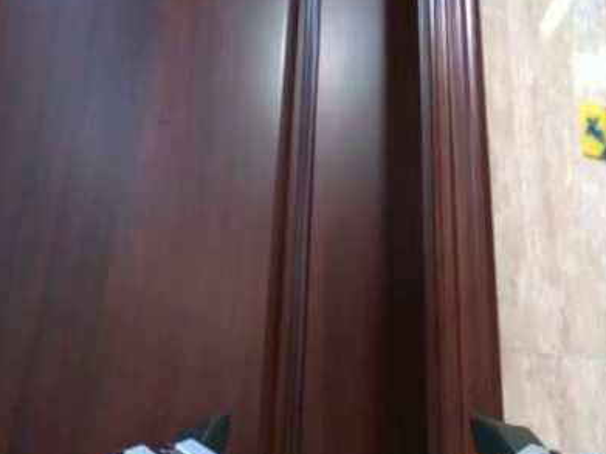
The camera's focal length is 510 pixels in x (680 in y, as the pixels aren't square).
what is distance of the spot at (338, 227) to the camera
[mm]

644 mm

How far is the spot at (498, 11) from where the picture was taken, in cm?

67.5 cm

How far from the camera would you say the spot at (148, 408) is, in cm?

53.6 cm

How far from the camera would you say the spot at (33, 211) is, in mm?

571 mm

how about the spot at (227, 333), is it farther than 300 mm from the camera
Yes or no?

yes

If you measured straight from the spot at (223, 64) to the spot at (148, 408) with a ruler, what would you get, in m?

0.343 m

